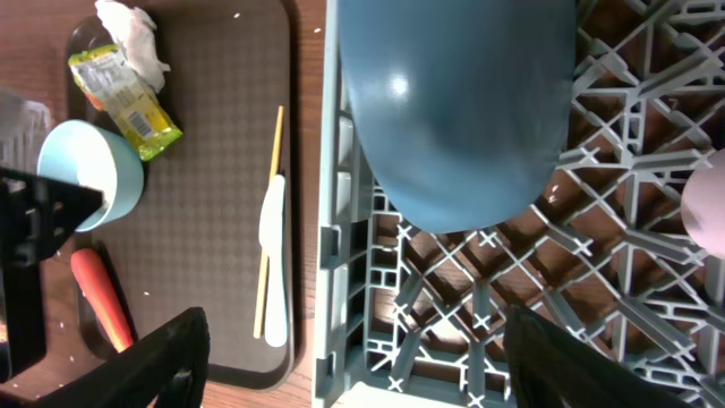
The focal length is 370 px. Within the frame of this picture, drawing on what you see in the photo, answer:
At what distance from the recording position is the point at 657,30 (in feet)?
0.862

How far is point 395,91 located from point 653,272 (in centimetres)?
26.6

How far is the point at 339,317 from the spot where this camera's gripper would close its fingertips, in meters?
0.198

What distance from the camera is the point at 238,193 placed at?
0.386 meters

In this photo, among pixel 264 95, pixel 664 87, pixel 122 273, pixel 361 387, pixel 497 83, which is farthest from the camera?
pixel 122 273

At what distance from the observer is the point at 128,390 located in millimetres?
66

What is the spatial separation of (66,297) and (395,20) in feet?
1.846

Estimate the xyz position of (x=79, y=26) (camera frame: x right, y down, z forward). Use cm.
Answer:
(-33.3, -21.0, 43.5)

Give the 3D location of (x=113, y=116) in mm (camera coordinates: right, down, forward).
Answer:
(-264, -92, 392)

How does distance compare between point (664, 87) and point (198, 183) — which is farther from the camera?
point (198, 183)

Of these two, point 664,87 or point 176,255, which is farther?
point 176,255

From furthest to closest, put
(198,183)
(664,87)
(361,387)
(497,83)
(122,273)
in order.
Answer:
1. (122,273)
2. (198,183)
3. (361,387)
4. (664,87)
5. (497,83)

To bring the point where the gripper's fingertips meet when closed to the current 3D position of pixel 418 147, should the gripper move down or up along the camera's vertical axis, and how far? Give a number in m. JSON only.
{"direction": "up", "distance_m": 0.055}

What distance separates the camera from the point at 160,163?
415 millimetres

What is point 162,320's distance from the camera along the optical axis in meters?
0.428

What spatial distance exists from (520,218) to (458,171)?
18.8 centimetres

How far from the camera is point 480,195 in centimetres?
15.4

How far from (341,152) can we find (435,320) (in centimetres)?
16.8

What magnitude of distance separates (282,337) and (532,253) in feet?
0.823

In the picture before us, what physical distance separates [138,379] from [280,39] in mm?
352

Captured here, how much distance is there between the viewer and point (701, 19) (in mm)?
253

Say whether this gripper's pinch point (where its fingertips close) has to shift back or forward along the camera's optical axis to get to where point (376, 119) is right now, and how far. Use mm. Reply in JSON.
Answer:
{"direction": "forward", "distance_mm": 44}

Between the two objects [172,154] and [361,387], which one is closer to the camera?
[361,387]

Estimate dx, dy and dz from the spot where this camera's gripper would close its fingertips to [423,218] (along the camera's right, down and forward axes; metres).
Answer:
(0.029, -0.028, 0.071)

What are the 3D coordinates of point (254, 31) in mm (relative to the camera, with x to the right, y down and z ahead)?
(-106, -173, 370)

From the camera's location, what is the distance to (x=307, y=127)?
36.0cm

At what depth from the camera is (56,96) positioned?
0.464 meters
